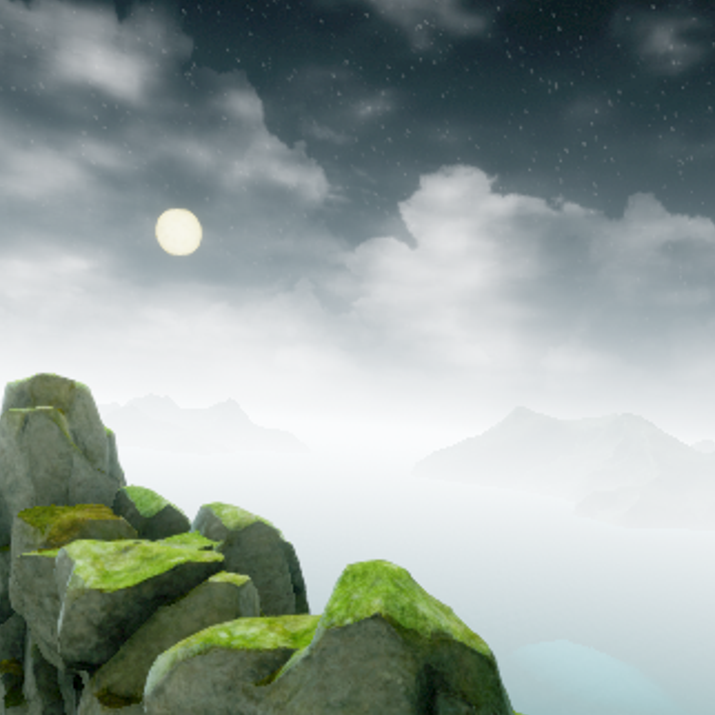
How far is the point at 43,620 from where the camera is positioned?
15.0 metres

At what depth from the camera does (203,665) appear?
30.0ft

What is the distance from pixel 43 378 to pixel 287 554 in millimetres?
8757

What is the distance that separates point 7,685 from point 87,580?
728cm

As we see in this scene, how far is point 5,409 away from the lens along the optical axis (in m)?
20.0

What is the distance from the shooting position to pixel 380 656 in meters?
8.50

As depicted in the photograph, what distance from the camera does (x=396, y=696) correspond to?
8.32m

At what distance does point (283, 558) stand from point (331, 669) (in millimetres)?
8627

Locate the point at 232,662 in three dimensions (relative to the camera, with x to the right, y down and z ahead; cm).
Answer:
(-174, 421, 910)

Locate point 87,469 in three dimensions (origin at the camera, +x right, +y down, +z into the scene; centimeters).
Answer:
(-759, 324, 1949)

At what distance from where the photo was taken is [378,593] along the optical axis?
357 inches

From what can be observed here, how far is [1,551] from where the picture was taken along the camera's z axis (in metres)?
18.2

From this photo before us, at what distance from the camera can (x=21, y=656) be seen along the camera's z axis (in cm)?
1812

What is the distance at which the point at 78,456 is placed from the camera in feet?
62.9

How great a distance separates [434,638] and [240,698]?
9.07 feet

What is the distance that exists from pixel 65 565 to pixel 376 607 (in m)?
8.09

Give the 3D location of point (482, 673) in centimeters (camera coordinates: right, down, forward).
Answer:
(173, 440, 924)

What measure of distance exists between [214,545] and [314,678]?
8283 mm
